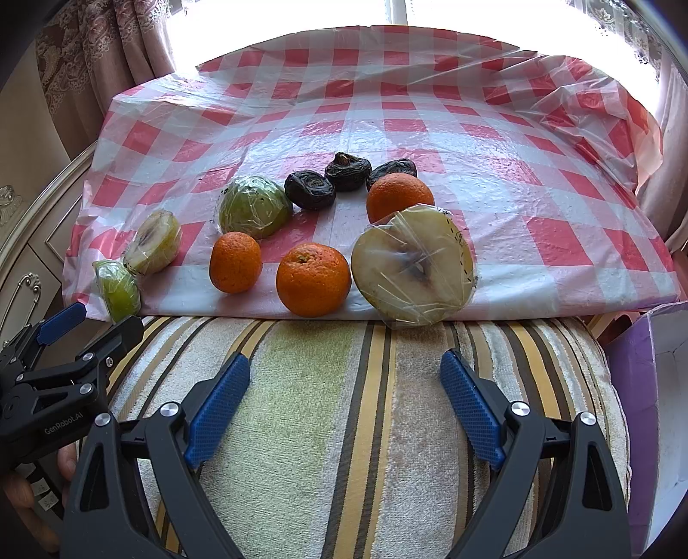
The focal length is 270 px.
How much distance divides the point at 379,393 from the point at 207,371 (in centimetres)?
8.4

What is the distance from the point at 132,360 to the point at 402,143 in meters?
0.325

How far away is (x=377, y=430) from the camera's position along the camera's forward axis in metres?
0.086

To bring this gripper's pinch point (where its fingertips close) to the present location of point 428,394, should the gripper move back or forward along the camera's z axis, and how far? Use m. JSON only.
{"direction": "back", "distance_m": 0.031}

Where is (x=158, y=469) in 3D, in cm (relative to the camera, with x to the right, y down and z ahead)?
(-4.6, 4.6, 4.1)

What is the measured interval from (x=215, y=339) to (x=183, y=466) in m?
0.096

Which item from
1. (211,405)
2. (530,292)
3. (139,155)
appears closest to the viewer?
(211,405)

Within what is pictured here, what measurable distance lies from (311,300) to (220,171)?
0.257 m

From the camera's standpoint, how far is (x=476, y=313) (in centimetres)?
14.0

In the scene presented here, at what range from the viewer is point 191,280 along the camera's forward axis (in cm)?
18.0

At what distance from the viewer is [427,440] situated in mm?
81

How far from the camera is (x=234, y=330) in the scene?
0.141 m

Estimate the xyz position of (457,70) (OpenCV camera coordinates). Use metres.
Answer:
(0.239, -0.458, 0.388)

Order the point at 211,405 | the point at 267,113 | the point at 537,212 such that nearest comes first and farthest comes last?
1. the point at 211,405
2. the point at 537,212
3. the point at 267,113

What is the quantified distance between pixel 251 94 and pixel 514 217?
0.552m

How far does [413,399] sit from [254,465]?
66 millimetres

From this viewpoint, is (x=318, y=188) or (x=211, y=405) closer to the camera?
(x=211, y=405)

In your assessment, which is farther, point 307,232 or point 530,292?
point 307,232

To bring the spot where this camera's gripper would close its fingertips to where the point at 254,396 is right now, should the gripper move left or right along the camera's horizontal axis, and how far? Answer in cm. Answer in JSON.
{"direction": "left", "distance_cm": 4.0}

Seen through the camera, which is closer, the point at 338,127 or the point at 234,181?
the point at 234,181

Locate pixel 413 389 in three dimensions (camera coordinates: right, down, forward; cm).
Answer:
(2.8, 4.3, 10.1)

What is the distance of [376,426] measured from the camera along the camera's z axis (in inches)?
3.46

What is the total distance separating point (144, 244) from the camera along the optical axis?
169mm

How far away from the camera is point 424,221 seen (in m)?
0.132

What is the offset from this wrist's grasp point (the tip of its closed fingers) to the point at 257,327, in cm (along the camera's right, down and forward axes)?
(-5.1, -1.2, 1.4)

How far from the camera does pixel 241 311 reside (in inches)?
6.14

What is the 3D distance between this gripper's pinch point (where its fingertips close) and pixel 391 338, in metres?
0.024
